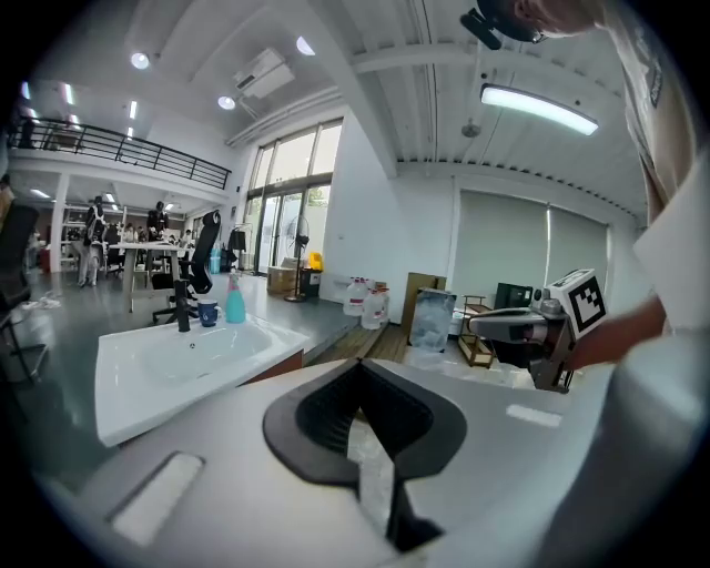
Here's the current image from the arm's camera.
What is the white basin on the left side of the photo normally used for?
Washing hands or face
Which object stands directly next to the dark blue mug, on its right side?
A turquoise spray bottle stands directly to the right of the mug.
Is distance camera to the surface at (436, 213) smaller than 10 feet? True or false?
true
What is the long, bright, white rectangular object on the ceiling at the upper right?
It is a ceiling light fixture.
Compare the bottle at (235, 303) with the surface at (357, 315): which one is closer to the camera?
the bottle at (235, 303)
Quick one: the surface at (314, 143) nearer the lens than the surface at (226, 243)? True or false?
true
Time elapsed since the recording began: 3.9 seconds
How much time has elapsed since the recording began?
3.9 seconds
